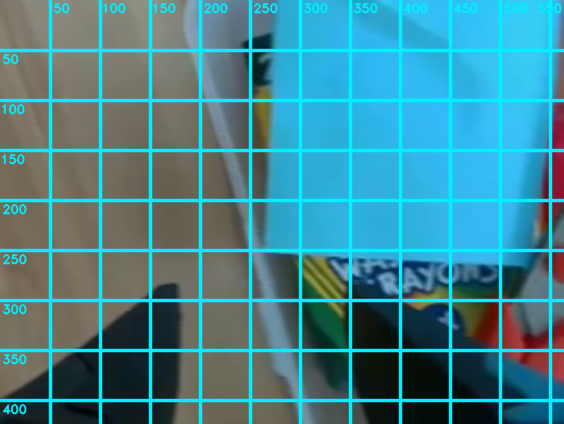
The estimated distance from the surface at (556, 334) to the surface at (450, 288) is three centimetres.
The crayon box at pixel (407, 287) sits sixteen centimetres from the camera.
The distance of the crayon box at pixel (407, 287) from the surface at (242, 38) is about ten centimetres.
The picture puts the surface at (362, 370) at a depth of ten centimetres.
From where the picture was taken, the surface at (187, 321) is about nineteen centimetres away.
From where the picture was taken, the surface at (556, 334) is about sixteen centimetres away.
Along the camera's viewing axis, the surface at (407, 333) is eight centimetres out.
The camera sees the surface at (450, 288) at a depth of sixteen centimetres.
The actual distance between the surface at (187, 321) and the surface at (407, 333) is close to twelve centimetres.
